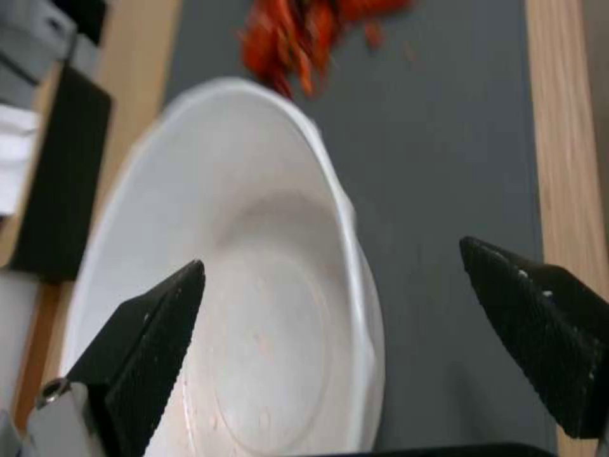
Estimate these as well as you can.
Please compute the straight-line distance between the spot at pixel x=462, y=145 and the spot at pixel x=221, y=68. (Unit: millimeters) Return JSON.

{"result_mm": 257}

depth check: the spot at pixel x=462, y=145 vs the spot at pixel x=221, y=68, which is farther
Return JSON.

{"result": "spot at pixel x=221, y=68"}

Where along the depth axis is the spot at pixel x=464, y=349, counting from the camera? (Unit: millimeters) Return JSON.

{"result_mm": 184}

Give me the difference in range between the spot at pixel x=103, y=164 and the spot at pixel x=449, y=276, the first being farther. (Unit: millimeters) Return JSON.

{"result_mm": 264}

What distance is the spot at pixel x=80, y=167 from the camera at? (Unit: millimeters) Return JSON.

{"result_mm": 437}

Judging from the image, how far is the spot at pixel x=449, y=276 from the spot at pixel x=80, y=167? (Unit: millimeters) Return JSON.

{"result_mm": 485}

